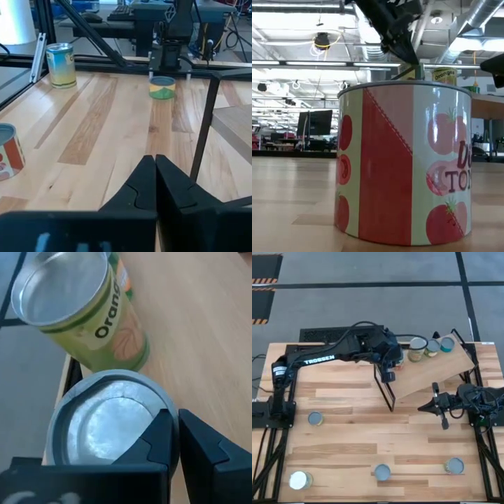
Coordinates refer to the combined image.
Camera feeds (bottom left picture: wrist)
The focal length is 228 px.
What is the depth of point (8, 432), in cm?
141.7
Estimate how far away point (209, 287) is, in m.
0.23
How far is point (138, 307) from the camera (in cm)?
24.4
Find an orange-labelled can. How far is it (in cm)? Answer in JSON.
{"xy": [78, 315], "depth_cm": 13.2}
